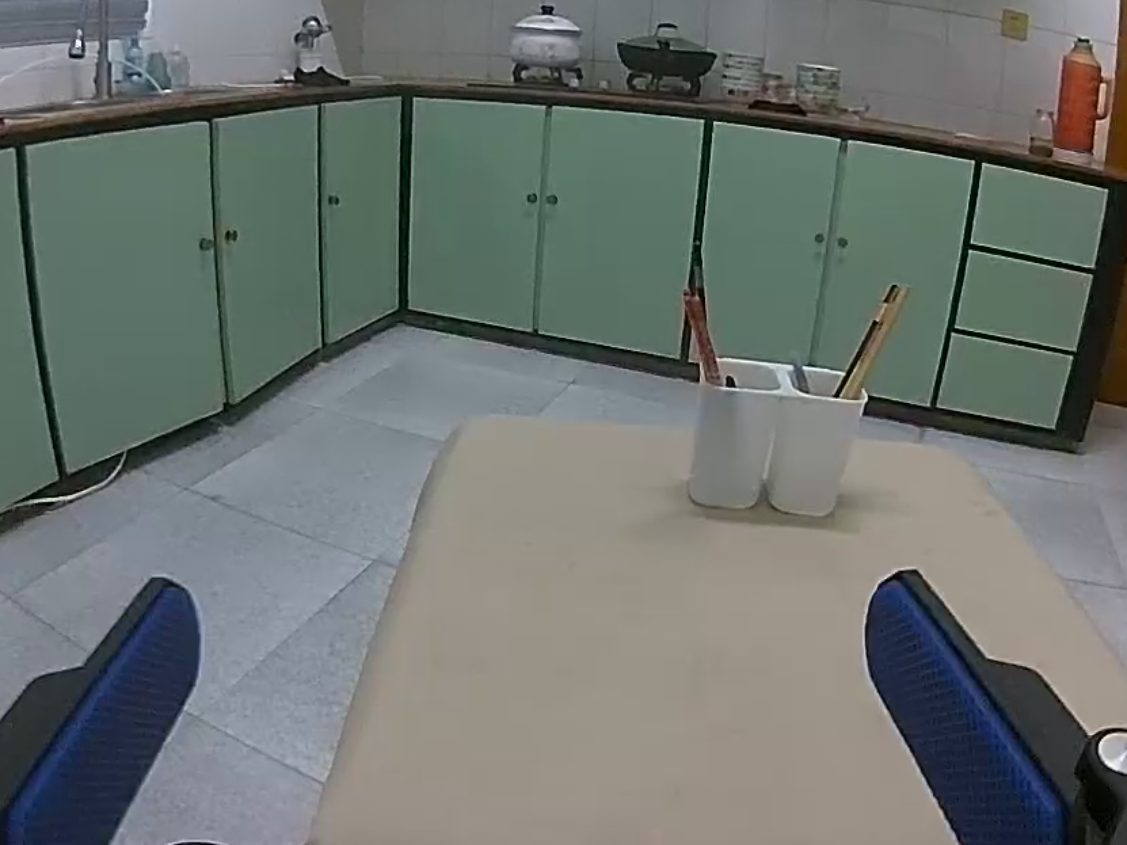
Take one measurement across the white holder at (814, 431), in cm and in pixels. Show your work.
True size ≈ 14.1 cm
Opposite edges: (808, 516), (821, 367)
Size in the image = √((821 − 808)² + (516 − 367)²) = 150 px
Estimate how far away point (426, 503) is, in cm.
73.0
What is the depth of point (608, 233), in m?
2.366
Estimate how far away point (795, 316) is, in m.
2.214
